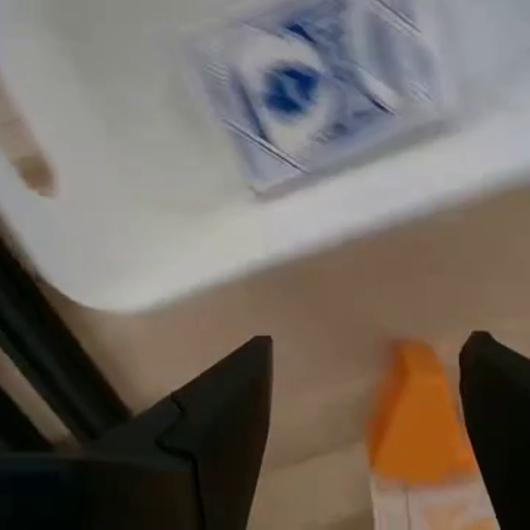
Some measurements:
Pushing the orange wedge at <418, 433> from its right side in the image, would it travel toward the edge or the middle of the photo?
the middle
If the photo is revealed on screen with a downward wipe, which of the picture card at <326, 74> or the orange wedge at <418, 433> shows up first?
the picture card
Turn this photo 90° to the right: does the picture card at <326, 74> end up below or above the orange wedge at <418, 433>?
above
